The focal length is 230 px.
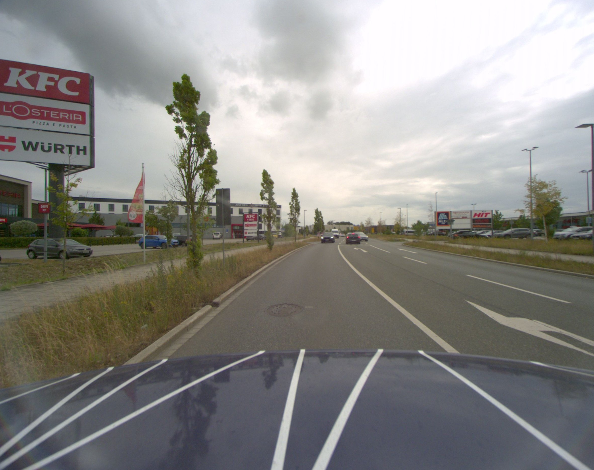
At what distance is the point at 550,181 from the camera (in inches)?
657

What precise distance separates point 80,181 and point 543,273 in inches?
835

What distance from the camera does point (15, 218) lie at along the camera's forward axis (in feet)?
97.3

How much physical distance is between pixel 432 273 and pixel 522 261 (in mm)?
5634

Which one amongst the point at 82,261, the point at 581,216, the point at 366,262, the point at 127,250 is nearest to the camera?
the point at 366,262

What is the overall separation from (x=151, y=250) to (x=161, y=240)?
1.71m

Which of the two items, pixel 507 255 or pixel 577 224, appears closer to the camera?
pixel 507 255

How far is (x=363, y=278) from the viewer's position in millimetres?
7965

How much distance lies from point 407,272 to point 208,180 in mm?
7837

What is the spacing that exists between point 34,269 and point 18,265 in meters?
1.55

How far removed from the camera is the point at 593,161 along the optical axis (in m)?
11.9

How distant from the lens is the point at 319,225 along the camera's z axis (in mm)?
48967

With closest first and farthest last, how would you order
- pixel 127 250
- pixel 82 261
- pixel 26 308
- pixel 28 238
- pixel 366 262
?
1. pixel 26 308
2. pixel 366 262
3. pixel 82 261
4. pixel 127 250
5. pixel 28 238

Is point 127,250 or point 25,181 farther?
point 25,181

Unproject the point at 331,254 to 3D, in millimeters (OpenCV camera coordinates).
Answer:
(2492, 1411, 16338)

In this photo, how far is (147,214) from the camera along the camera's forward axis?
61.7ft

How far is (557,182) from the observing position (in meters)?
16.4

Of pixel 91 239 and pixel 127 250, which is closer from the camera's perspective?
pixel 127 250

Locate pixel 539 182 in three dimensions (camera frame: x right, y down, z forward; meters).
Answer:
(18.23, -3.95, 16.71)

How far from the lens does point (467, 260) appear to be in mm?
12631

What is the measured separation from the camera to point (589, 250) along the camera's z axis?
12149 mm

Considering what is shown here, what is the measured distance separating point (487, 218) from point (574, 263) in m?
29.0

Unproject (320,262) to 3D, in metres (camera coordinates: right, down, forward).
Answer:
(1.31, 1.49, 12.31)
